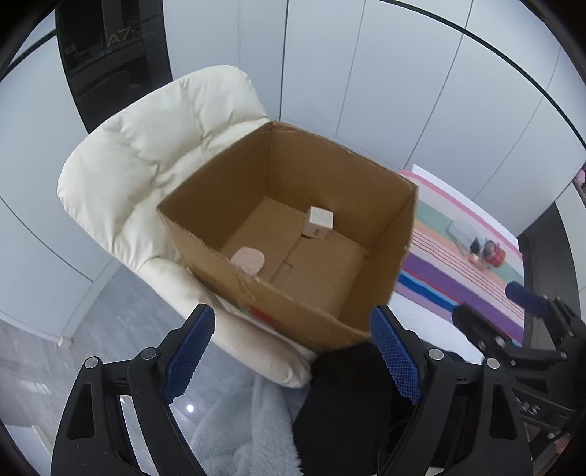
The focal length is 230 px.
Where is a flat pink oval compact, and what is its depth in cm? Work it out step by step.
Pixel: (248, 258)
Endpoints: (236, 251), (262, 268)
Apparent size = √((262 − 236)² + (268 − 251)²) = 31 px
Physical size ≈ 6.4 cm
Distance from the camera = focal length × physical size / apparent size = 230 × 6.4 / 31 = 47.5 cm
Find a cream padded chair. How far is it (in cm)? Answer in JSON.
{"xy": [154, 147], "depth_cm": 34.9}
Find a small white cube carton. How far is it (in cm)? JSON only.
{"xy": [318, 222], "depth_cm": 45.5}
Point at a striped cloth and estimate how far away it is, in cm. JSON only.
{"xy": [458, 267], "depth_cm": 45.4}
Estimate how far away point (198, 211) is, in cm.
32.9
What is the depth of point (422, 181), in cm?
59.6
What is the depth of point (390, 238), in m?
0.358
